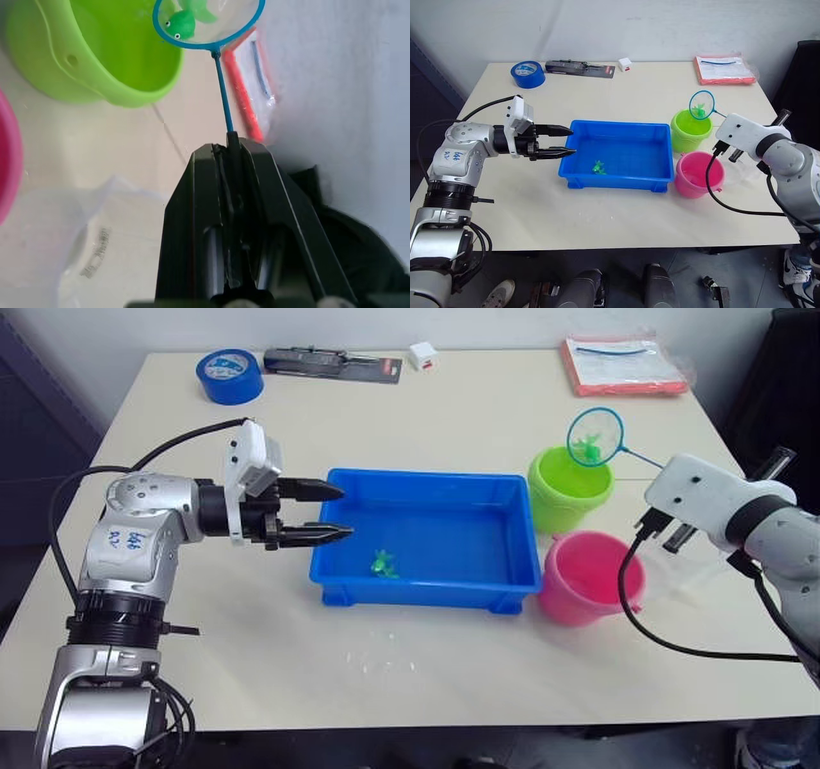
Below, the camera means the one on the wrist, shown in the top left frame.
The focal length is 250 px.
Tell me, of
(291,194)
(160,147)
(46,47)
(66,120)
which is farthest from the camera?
(160,147)

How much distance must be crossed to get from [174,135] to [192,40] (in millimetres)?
202

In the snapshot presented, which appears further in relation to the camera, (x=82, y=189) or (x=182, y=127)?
(x=182, y=127)

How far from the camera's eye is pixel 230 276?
0.067 meters

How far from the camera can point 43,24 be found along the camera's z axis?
14.1cm

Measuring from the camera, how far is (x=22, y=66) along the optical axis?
0.186 metres

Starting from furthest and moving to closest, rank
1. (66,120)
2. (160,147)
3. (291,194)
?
(160,147) → (66,120) → (291,194)

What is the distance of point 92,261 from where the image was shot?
0.753ft

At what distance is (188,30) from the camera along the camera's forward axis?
160mm

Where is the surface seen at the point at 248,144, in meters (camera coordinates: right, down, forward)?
(0.014, -0.003, 0.083)

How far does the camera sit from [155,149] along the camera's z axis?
318 millimetres

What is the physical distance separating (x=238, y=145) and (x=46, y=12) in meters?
0.133

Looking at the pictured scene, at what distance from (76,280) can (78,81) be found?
0.170 meters

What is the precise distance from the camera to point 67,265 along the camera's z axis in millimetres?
210

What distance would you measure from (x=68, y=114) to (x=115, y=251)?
0.461 ft

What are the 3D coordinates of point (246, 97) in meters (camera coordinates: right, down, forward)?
(0.085, -0.113, 0.515)

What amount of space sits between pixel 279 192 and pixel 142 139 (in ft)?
0.835

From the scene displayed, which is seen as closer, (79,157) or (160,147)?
(79,157)

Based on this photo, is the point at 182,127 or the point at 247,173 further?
the point at 182,127

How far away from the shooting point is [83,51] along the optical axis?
139 mm

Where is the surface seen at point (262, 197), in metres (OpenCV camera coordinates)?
(0.014, 0.011, 0.061)

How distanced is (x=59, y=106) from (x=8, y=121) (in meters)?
0.072

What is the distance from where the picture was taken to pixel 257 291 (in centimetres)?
6.6
